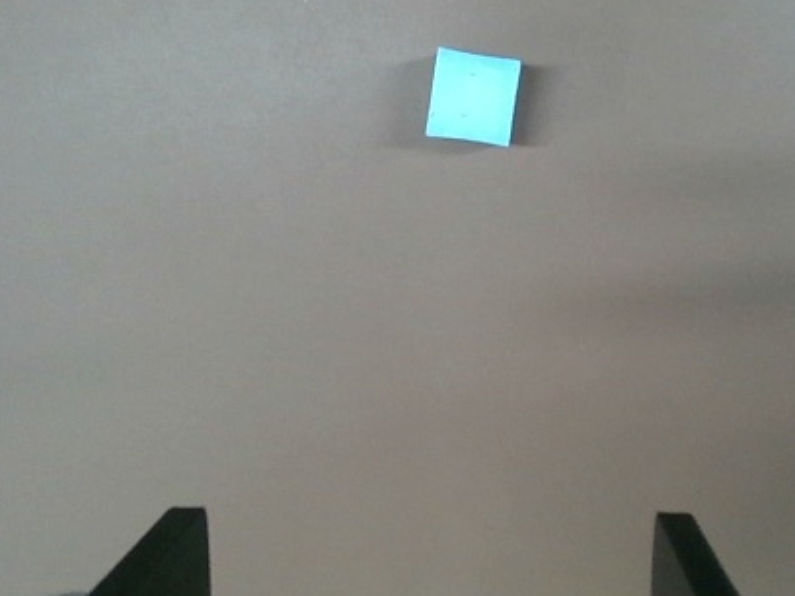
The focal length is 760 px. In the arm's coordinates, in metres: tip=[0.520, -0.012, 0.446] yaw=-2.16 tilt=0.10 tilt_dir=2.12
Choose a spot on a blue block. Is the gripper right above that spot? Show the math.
Blue block: pixel (476, 86)
Going straight down, the gripper lands at: (489, 250)
Error right in the image ~ -0.005 m
Error up in the image ~ 0.124 m
Image right, in the arm's axes = (cos(yaw), sin(yaw)) = (cos(-2.16), sin(-2.16)) = (-0.556, -0.831)
Image up, in the arm's axes = (-sin(yaw), cos(yaw)) = (0.831, -0.556)
Move = error right * image right + error up * image up = -0.005 * (-0.556, -0.831) + 0.124 * (0.831, -0.556) = (0.106, -0.065) m
Target = tip + move = (0.520, -0.012) + (0.106, -0.065) = (0.626, -0.077) m
Distance to move = sqrt(0.106**2 + (-0.065)**2) = 0.124 m
Lined up (within 0.02 m)? 0.124 >= 0.02, so no
